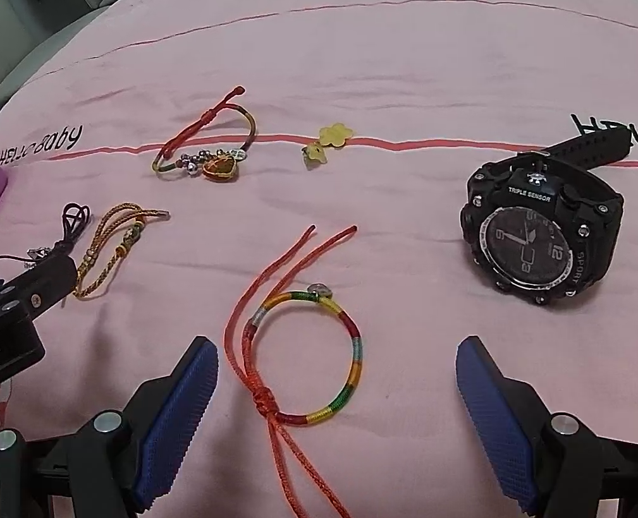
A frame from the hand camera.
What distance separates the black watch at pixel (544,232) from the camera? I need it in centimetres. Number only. 11.9
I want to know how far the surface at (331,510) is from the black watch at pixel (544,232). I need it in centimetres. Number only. 11.9
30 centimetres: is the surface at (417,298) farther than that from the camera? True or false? false
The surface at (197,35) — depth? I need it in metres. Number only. 0.385
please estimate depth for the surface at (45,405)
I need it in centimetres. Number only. 15.3
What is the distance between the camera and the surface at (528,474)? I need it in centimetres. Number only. 6.1
